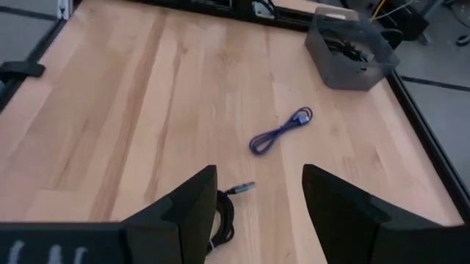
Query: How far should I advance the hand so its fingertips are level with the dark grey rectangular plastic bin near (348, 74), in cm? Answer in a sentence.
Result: Only counting the approach direction, the dark grey rectangular plastic bin is forward of the fingertip plane by 38.6 cm.
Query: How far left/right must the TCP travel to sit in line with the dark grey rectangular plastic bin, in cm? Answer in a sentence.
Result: Relative to the jaws, the side-to-side position of the dark grey rectangular plastic bin is 21.2 cm to the right.
